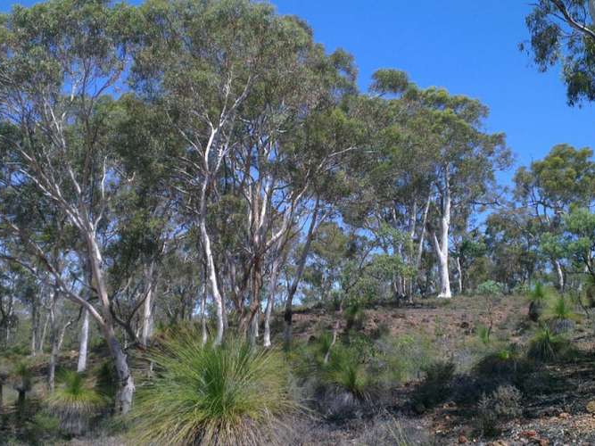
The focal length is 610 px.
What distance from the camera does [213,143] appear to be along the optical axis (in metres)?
19.1

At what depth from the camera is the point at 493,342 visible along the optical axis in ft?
62.5

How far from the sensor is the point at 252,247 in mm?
18990

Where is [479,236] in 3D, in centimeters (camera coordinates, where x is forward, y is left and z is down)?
(4926, -1462, 111)

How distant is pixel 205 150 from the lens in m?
18.4

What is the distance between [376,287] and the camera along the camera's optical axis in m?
21.0

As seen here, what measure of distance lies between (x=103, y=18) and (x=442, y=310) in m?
20.8

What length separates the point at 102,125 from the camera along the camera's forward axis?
18533 millimetres

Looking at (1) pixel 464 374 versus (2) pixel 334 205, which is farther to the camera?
(2) pixel 334 205

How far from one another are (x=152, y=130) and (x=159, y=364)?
1163 centimetres

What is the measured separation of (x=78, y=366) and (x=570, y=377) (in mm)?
24577

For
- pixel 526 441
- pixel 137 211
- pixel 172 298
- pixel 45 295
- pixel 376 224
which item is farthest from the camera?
pixel 172 298

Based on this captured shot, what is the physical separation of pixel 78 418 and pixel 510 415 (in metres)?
13.2

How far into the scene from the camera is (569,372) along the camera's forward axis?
1216cm

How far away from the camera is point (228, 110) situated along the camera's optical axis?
18.6 metres

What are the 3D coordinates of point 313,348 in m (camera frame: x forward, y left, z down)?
(18.44, -0.48, 3.79)

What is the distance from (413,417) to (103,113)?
12445 mm

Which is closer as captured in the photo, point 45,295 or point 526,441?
point 526,441

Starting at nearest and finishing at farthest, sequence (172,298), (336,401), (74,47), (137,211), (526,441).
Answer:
(526,441), (336,401), (74,47), (137,211), (172,298)

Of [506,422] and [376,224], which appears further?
[376,224]

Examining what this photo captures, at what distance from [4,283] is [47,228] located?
660 centimetres

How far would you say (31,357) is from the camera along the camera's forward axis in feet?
130

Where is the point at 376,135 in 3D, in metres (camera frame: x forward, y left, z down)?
(20.78, -2.67, -2.99)
